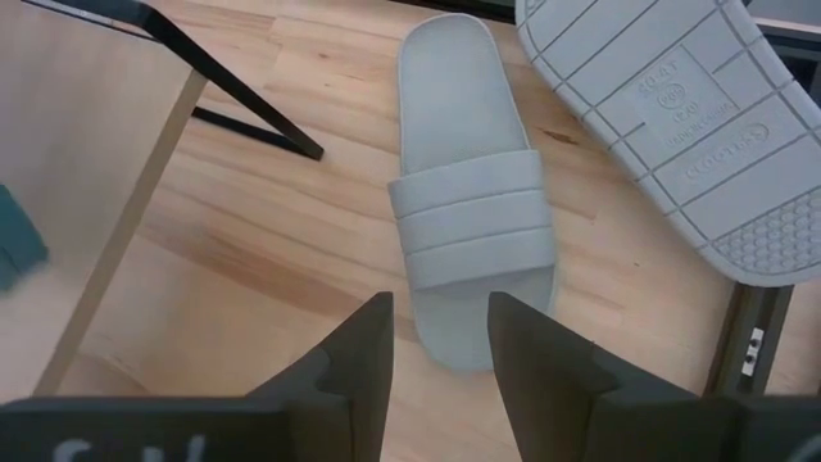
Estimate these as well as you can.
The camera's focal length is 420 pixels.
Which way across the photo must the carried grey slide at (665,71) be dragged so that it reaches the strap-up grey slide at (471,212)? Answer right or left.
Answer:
left
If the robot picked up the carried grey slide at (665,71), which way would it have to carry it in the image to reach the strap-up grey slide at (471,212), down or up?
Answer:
down
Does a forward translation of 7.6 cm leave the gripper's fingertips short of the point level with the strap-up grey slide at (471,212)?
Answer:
yes
